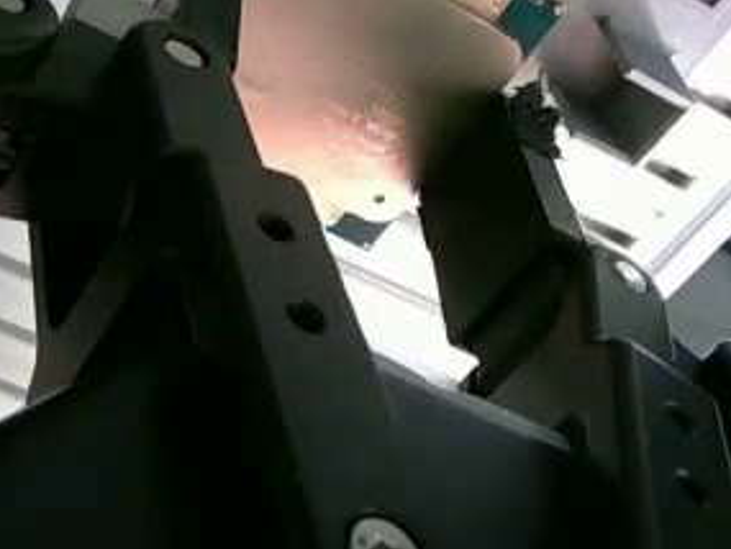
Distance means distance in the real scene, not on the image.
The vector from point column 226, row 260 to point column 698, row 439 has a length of 0.046 m.
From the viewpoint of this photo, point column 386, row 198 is 0.160 m away.
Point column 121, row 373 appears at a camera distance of 0.076 m.
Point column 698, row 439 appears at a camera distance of 0.096 m.
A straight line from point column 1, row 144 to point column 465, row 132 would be 0.074 m long.
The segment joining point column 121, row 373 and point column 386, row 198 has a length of 0.089 m.
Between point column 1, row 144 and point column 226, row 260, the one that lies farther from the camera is point column 1, row 144.
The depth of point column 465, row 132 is 0.153 m.
